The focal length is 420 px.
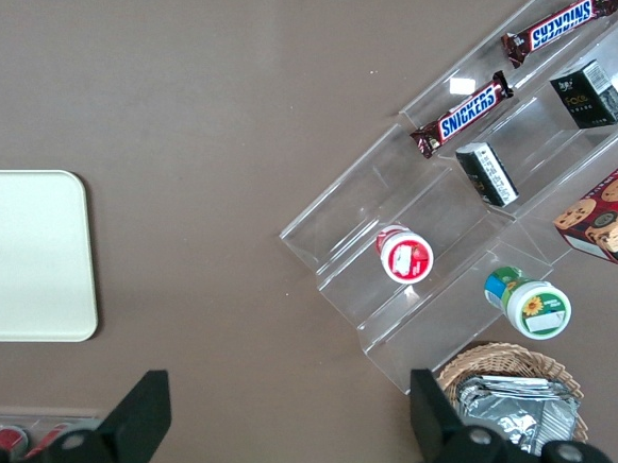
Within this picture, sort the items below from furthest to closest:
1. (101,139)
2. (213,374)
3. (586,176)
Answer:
(213,374) → (101,139) → (586,176)

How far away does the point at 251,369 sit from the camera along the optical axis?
2.157 ft

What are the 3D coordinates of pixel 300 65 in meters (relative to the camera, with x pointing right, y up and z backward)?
(-0.012, 0.228, -0.576)

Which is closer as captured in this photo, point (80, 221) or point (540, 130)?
point (540, 130)

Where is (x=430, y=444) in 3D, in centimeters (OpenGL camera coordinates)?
(3.3, -5.8, -11.5)

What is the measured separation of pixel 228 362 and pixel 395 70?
0.495 m

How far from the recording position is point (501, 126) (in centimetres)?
56.7

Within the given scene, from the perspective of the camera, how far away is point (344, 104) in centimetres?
58.4

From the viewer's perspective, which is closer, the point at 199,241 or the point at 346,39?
the point at 346,39

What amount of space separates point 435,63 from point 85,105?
1.600 ft

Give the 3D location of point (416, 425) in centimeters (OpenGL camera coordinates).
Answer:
(3.4, -6.1, -13.2)

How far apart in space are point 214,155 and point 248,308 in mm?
232

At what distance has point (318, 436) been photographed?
67.5 cm

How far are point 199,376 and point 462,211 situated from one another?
46.9cm

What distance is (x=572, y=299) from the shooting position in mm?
626

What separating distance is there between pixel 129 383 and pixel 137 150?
36.3cm

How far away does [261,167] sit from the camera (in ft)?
1.982

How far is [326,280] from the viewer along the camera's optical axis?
1.872 ft

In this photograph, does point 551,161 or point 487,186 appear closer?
point 487,186

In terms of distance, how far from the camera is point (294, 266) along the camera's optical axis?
24.76 inches

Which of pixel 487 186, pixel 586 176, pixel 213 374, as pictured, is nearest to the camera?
pixel 487 186

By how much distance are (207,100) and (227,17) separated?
111 mm

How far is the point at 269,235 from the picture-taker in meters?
0.621
